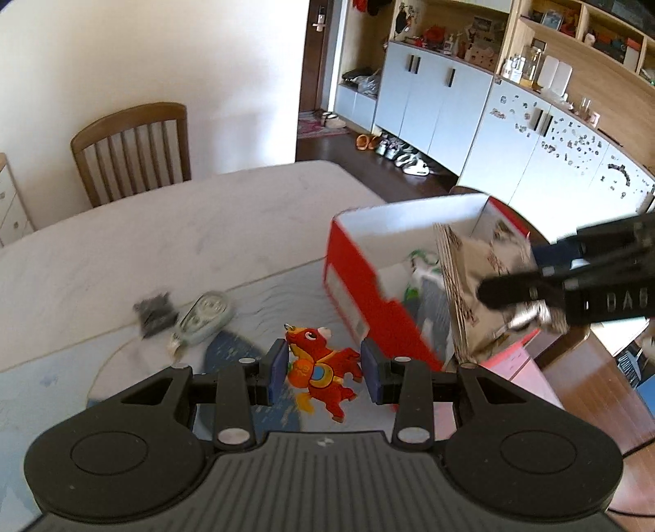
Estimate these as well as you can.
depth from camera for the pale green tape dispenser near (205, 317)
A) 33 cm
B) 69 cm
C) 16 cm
A
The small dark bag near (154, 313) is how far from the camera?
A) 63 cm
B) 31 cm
B
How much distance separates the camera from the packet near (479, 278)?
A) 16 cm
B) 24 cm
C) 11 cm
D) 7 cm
A
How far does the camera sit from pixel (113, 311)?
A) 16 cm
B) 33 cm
B
